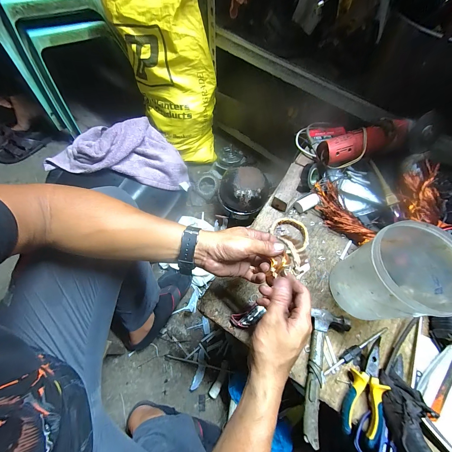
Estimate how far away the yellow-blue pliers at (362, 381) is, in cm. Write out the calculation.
Edges: (378, 337), (381, 451)
True size across the view ≈ 19.3 cm
Apparent size = √((381 − 378)² + (451 − 337)²) = 114 px
Focal length ≈ 220 px
Depth = focal length × true size ÷ apparent size = 220 × 19.3 ÷ 114 = 37.2 cm
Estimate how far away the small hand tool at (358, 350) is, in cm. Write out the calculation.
Edges: (323, 374), (386, 327)
True size across the view ≈ 14.5 cm
Apparent size = √((386 − 323)² + (374 − 327)²) = 79 px
Depth = focal length × true size ÷ apparent size = 220 × 14.5 ÷ 79 = 40.4 cm
